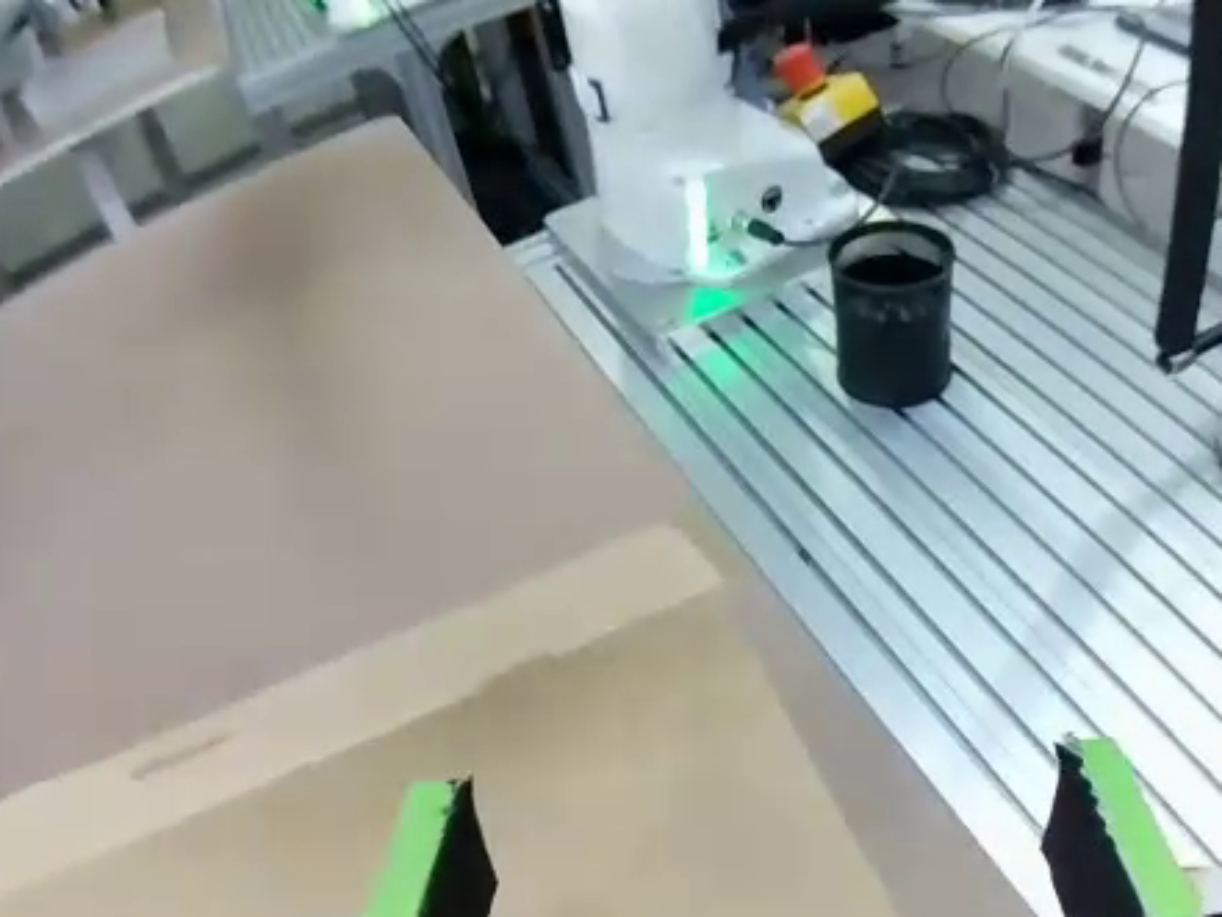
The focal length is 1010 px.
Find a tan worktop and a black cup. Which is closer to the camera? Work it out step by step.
Tan worktop: pixel (184, 464), depth ≈ 50.4 cm
Black cup: pixel (893, 311), depth ≈ 61.4 cm
Compare the depths: 50.4 < 61.4
Answer: tan worktop
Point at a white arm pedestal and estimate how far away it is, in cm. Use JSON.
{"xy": [649, 73], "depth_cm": 66.2}
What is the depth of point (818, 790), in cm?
33.5
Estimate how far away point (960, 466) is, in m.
0.619
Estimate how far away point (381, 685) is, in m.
0.388
